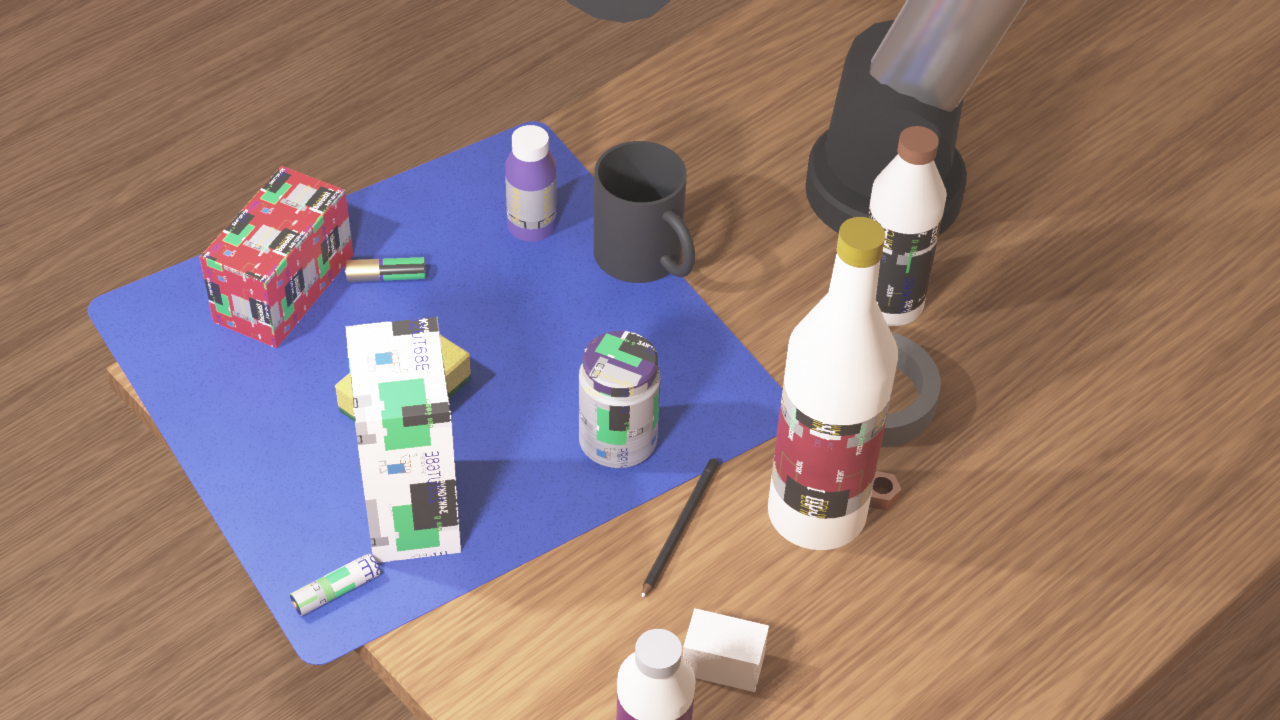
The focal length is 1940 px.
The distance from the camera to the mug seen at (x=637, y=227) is 1.58 metres.
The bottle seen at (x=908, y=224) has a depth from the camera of 1.52 metres.
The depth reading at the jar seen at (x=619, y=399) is 1.44 metres.
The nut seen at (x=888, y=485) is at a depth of 1.49 metres.
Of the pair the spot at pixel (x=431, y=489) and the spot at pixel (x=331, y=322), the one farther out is the spot at pixel (x=331, y=322).
